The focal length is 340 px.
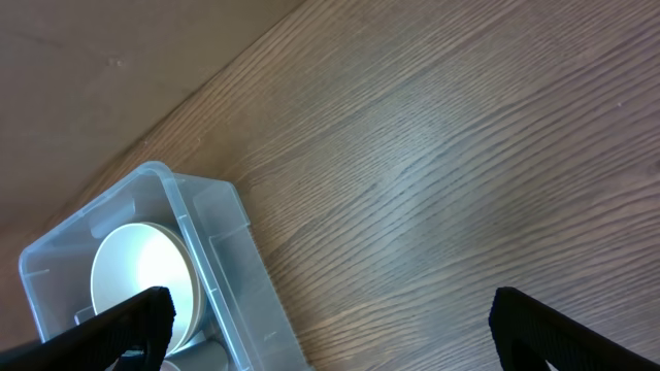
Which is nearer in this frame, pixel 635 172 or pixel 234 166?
pixel 635 172

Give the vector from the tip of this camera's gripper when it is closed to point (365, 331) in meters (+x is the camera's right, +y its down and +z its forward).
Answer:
(0.047, 0.146, 0.314)

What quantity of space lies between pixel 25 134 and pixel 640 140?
2.194 ft

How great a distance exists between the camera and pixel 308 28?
17.04 inches

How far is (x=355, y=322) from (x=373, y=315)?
2.6cm

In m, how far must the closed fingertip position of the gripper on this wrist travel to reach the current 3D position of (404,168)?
0.315

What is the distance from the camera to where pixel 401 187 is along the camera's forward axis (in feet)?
1.289

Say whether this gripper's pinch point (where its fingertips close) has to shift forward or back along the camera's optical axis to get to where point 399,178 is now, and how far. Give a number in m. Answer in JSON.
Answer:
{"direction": "forward", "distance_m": 0.299}

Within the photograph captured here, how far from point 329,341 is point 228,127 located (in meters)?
0.321

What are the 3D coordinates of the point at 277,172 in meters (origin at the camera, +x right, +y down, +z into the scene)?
(-0.066, -0.015, 0.450)

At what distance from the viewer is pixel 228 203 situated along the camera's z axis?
1.501 feet

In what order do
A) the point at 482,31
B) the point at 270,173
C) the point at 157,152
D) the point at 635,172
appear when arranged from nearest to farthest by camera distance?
the point at 635,172 < the point at 482,31 < the point at 270,173 < the point at 157,152

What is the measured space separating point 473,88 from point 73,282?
57.8cm

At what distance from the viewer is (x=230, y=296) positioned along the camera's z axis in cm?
34.6

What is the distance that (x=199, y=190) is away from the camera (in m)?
0.400

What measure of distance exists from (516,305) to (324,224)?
0.350m

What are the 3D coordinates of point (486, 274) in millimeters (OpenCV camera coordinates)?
(173, 98, 362)

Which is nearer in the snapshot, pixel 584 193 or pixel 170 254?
pixel 584 193

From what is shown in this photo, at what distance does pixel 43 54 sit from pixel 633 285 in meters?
0.607

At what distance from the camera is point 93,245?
46.4 cm

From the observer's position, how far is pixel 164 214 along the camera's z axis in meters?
0.430

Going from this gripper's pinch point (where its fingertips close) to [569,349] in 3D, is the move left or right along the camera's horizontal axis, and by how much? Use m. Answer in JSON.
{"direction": "right", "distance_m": 0.048}

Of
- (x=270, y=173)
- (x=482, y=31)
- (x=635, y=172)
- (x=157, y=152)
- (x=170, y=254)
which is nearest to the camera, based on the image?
(x=635, y=172)

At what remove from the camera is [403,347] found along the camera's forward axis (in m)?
0.393

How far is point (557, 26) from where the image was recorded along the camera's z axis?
33.7 cm

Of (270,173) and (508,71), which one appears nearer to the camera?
(508,71)

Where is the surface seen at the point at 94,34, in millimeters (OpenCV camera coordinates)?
(-229, -147, 326)
